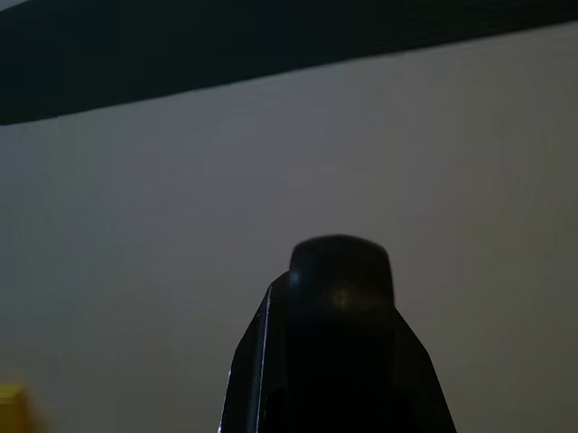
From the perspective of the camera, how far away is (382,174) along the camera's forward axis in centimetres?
38.1

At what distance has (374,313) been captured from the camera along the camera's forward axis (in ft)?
0.22

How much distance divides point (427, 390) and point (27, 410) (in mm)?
1037

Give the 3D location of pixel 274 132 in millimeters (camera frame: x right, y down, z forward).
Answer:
(-17, -91, 421)

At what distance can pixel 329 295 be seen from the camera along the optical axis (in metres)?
0.07

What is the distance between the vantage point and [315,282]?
70 millimetres

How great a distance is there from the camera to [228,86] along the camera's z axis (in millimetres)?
435

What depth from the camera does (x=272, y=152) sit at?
0.43 meters

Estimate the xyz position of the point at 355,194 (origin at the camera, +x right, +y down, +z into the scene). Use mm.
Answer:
(72, -18, 397)

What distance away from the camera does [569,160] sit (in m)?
0.31

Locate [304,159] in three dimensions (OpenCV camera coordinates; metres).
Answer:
(0.018, -0.059, 0.412)

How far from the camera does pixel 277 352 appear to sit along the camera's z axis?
7.1cm

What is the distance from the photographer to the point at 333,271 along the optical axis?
7.0cm
